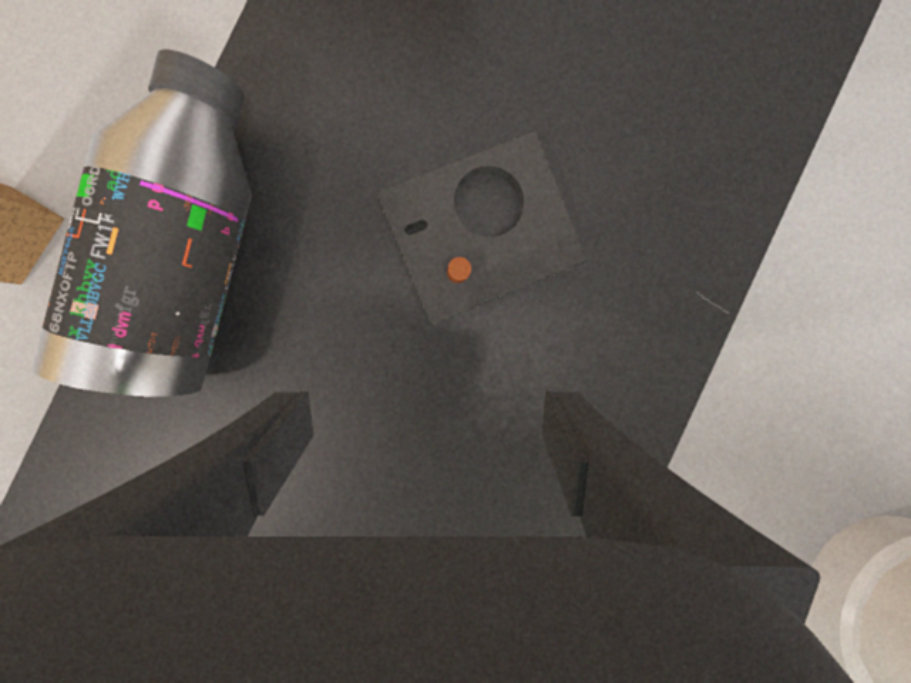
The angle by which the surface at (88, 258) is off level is 9 deg.
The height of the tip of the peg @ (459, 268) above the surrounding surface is 1.1 centimeters.
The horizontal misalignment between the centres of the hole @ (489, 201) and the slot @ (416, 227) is 3.5 centimeters.
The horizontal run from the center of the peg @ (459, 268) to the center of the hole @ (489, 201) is 3.5 centimeters.
